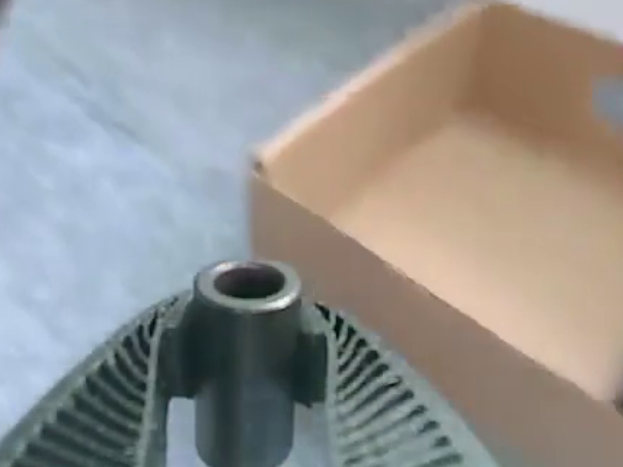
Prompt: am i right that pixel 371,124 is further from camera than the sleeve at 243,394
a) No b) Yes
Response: b

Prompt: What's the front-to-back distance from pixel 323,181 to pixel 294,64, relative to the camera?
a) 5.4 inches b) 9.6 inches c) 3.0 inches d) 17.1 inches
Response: a

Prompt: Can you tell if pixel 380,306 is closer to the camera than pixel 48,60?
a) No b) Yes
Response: b

